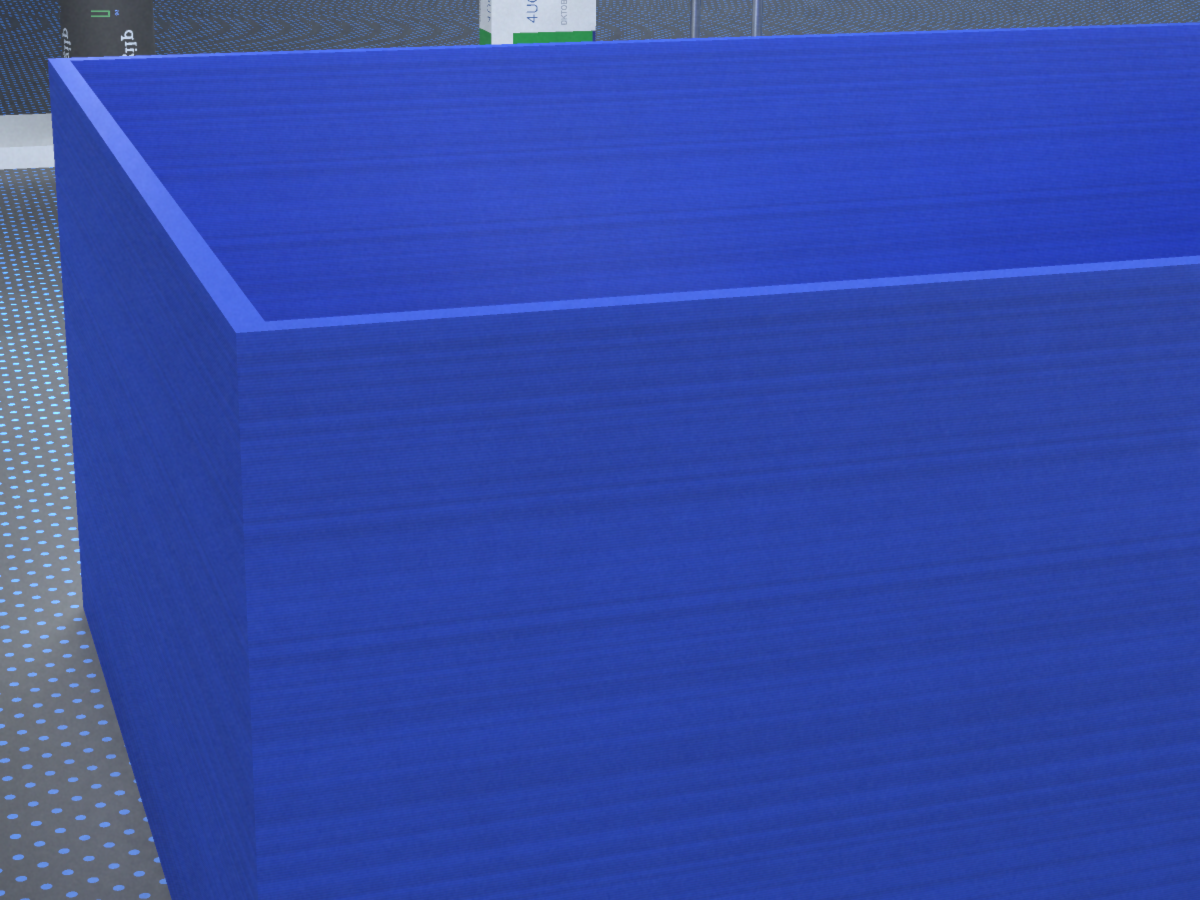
<question>Camera-to-spot at (1196, 10) range, in cm? Roughly is fine.</question>
<answer>286 cm</answer>
<question>What's the camera depth reading for the spot at (1184, 541), in cm? Roughly is fine.</question>
<answer>54 cm</answer>
<question>Camera-to-spot at (1117, 264) range, in cm? Roughly is fine.</question>
<answer>52 cm</answer>
<question>Find the depth of the spot at (376, 625). [cm] Roughly is fine.</question>
<answer>48 cm</answer>
